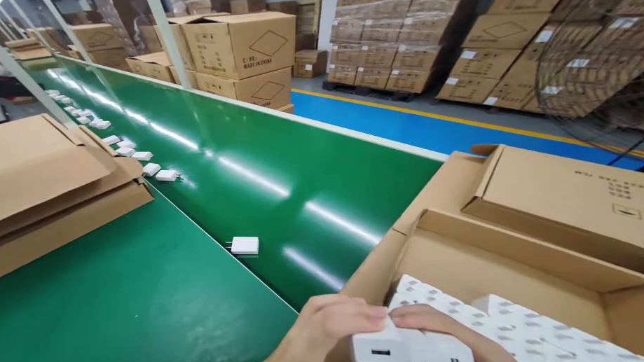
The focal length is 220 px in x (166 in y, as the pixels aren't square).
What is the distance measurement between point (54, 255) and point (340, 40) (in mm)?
3151

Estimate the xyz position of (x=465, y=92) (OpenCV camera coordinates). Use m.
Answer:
(1.229, -1.062, 2.320)

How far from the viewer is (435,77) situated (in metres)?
2.269

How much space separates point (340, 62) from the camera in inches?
100.06

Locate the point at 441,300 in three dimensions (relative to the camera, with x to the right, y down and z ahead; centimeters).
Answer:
(14.1, 19.6, 33.9)

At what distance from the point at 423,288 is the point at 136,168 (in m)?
0.518

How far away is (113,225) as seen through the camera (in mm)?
349

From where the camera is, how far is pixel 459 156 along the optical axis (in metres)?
0.675

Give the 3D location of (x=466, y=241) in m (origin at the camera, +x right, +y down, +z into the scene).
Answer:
(0.232, 0.133, 0.461)

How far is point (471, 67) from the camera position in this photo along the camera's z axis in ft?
7.132

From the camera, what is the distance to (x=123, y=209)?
0.357 meters

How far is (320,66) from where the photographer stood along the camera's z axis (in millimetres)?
3125

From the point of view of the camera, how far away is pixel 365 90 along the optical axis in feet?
8.689

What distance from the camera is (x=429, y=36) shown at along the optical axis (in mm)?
2022
